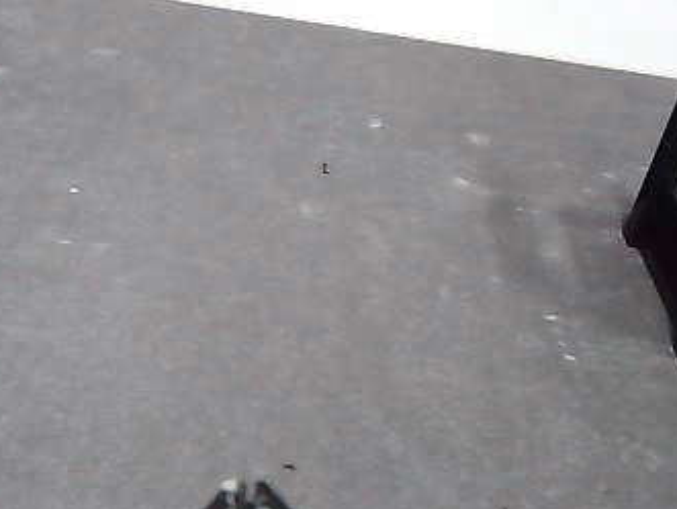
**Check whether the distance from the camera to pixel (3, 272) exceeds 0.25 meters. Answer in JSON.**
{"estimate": true}

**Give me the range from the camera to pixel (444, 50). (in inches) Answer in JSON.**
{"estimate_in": 29.0}

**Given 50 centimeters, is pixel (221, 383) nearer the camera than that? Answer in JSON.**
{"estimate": true}

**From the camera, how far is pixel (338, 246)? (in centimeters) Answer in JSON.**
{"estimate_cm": 44.1}

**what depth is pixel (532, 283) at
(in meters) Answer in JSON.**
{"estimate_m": 0.442}

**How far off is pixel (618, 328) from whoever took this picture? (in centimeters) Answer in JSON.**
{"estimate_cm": 41.9}

